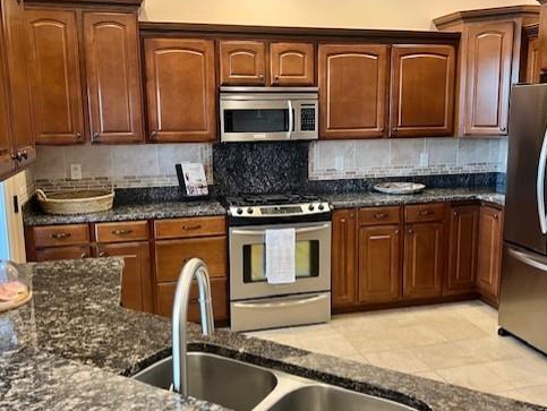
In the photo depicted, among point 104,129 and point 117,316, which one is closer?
point 117,316

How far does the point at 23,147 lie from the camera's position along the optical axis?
2090 mm

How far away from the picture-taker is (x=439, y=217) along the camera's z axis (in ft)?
13.9

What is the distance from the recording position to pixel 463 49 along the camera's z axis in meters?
4.26

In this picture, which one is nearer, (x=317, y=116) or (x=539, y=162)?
(x=539, y=162)

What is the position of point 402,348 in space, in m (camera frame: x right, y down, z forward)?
(0.90, 0.99, 3.62)

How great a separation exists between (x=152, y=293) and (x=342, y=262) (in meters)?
1.46

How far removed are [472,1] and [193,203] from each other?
10.0 feet

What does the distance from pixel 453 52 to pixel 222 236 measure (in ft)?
8.01

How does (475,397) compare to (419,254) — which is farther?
(419,254)

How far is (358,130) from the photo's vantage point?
4237mm

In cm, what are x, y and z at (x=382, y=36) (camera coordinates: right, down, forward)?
(87, -135, 417)

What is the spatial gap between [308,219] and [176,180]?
1.16m

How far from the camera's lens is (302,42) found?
4.03 metres

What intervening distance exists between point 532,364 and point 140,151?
320cm

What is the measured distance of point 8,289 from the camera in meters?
1.91

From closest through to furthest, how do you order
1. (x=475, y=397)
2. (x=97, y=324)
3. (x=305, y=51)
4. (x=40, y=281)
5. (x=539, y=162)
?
(x=475, y=397) → (x=97, y=324) → (x=40, y=281) → (x=539, y=162) → (x=305, y=51)

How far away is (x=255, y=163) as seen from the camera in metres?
4.38

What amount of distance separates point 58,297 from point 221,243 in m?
1.89

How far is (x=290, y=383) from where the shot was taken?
1393 millimetres

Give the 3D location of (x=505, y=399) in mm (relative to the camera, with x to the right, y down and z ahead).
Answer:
(561, 468, 1251)

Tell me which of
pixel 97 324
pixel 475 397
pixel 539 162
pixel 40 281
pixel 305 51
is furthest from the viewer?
pixel 305 51

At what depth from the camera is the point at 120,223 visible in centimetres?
365
